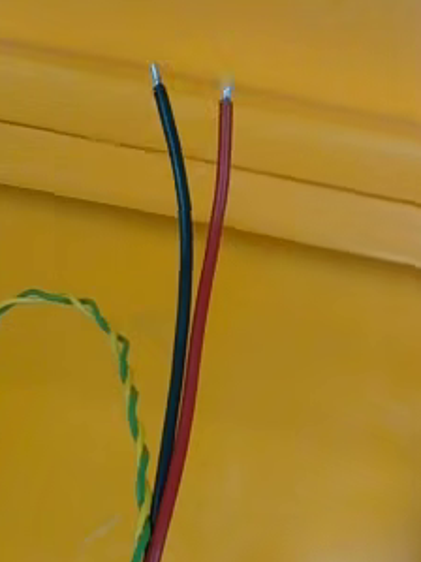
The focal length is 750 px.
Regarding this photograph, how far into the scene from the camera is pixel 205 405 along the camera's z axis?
0.915 ft

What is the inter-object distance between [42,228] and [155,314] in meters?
0.050

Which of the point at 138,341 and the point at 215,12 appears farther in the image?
the point at 138,341

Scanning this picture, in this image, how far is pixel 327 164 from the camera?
7.75 inches

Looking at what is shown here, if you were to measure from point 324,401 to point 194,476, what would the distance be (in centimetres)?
5.8

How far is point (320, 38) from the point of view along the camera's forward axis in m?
0.252

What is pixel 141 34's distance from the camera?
0.248 meters

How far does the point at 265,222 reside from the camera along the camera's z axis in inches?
7.84

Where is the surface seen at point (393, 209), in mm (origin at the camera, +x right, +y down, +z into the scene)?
(46, -17, 200)

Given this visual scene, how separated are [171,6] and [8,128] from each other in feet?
0.271

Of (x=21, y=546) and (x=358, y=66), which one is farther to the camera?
(x=21, y=546)

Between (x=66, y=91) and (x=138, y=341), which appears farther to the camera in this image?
(x=138, y=341)

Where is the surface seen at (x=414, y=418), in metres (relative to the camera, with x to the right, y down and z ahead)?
(0.076, 0.052, 0.284)

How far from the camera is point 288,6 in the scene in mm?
249

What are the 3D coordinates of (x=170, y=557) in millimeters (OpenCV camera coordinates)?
(-16, 114, 294)

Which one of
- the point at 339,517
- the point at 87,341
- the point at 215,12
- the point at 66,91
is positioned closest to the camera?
the point at 66,91

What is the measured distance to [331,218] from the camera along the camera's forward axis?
0.656ft

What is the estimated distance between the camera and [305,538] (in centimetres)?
29.4

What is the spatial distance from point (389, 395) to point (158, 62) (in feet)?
0.471

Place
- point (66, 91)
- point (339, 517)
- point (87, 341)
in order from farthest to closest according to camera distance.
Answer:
1. point (339, 517)
2. point (87, 341)
3. point (66, 91)

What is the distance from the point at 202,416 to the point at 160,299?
48 millimetres

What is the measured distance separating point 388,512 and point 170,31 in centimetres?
19.5

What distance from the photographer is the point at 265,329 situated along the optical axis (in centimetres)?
27.3
